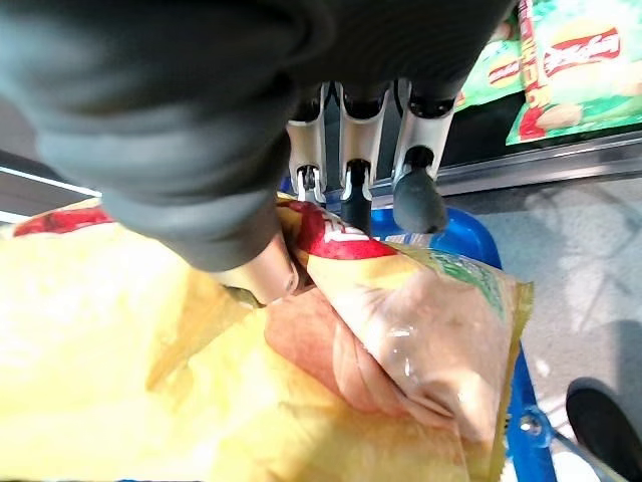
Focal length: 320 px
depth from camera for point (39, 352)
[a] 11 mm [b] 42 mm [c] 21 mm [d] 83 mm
d
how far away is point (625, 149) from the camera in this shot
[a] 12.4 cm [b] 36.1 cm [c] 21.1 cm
b
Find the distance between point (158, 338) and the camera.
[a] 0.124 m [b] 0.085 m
b
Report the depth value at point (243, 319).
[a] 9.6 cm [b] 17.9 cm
a
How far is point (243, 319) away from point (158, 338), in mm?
23 mm
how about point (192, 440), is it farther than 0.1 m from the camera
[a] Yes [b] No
b
